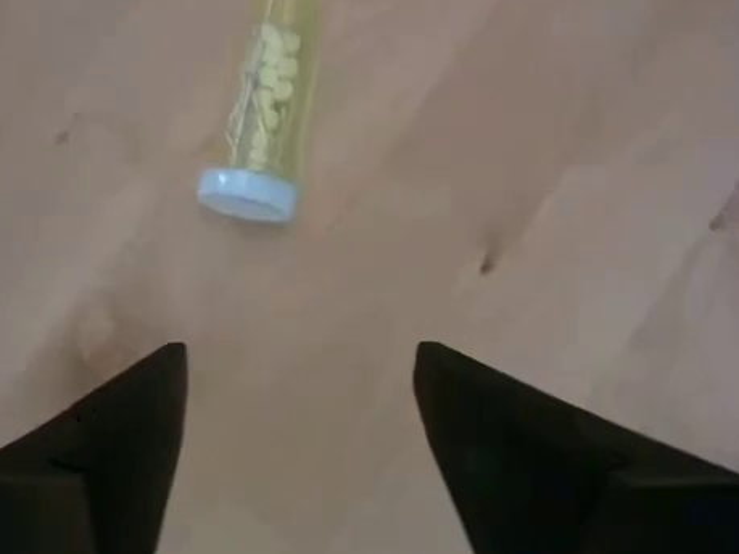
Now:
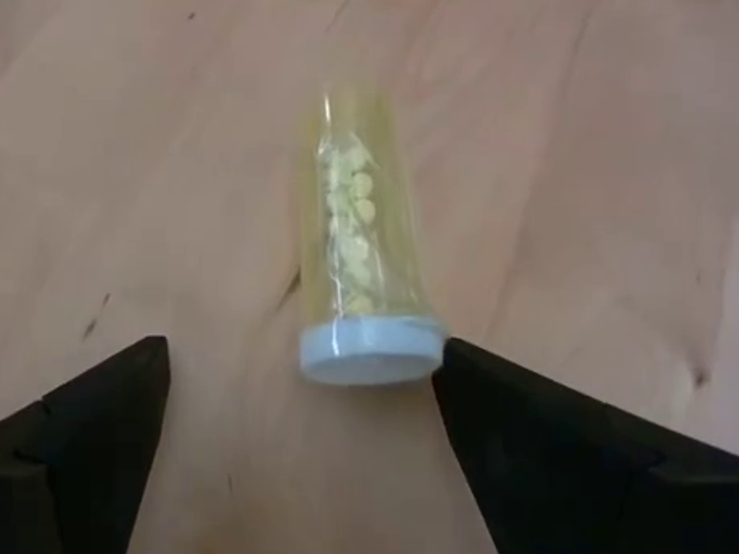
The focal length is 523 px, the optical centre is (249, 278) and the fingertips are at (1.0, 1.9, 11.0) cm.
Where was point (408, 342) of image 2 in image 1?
[270, 196]
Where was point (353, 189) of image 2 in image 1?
[280, 69]
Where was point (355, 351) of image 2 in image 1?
[228, 194]
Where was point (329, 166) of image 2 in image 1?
[267, 44]
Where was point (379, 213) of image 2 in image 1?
[293, 94]
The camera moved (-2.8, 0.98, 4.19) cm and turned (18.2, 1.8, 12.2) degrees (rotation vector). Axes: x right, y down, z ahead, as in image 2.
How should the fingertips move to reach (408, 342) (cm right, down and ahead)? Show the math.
Match in image 1: (270, 196)
Lens distortion: small
Without the rotation = (270, 196) rotated by (-18.2, -1.8, -12.2) degrees = (254, 361)
Disparity in x = 254 - 408 = -154 px
Pixels from centre = 254 - 249 = 5 px
Depth = (focal length * move right - pixels from centre * move ahead) / disparity = (523 * (-2.8) - 5 * 4.19) / (-154) = (-1464.4 - 20.95) / (-154) = -1485.35 / (-154) = 9.6 cm
Right of the camera = (x - centre x) * depth / focal length = (408 - 249) * 9.6 / 523 = 2.9 cm
Down from the camera = (y - centre y) * depth / focal length = (342 - 278) * 9.6 / 523 = 1.2 cm
From the fingertips = (right, down, depth) - fingertips = (2.9, 1.2, 9.6) - (1.0, 1.9, 11.0) = (1.9, -0.7, -1.4) cm
Would the fingertips close on that exact spot? maybe
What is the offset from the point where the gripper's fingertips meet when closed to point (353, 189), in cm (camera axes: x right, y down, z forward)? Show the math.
Match in image 1: (280, 69)
Lens distortion: small
Without the rotation = (280, 69) rotated by (-18.2, -1.8, -12.2) degrees = (237, 244)
Disparity in x = 237 - 353 = -116 px
Pixels from centre = 237 - 249 = -12 px
Depth = (focal length * move right - pixels from centre * move ahead) / disparity = (523 * (-2.8) - (-12) * 4.19) / (-116) = (-1464.4 - (-50.28)) / (-116) = -1414.12 / (-116) = 12.2 cm
Right of the camera = (x - centre x) * depth / focal length = (353 - 249) * 12.2 / 523 = 2.4 cm
Down from the camera = (y - centre y) * depth / focal length = (189 - 278) * 12.2 / 523 = -2.1 cm
From the fingertips = (right, down, depth) - fingertips = (2.4, -2.1, 12.2) - (1.0, 1.9, 11.0) = (1.4, -4.0, 1.2) cm
Would the fingertips close on that exact spot? no
